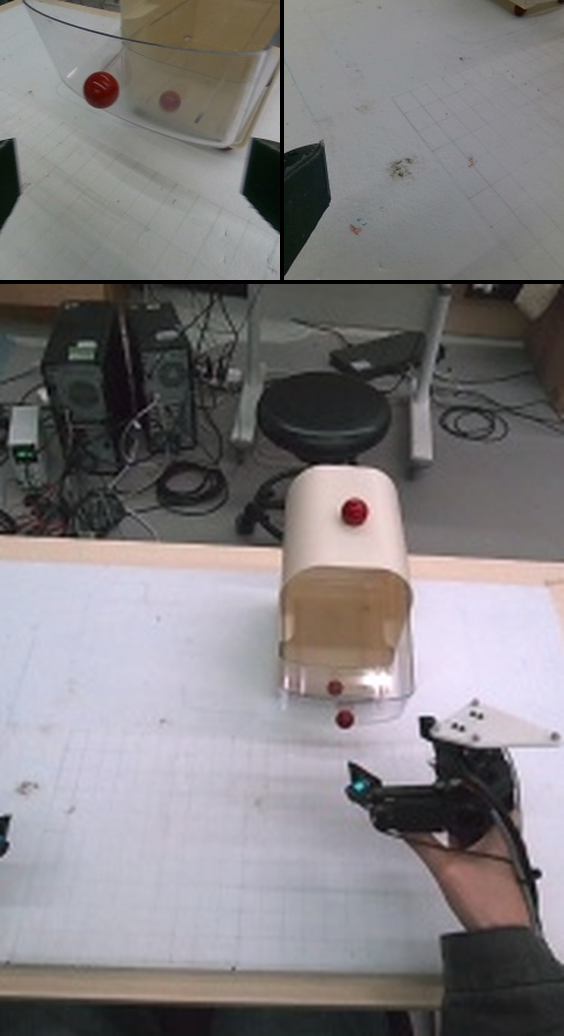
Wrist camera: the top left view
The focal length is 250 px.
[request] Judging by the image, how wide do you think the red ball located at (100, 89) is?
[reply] Approximately 16 mm.
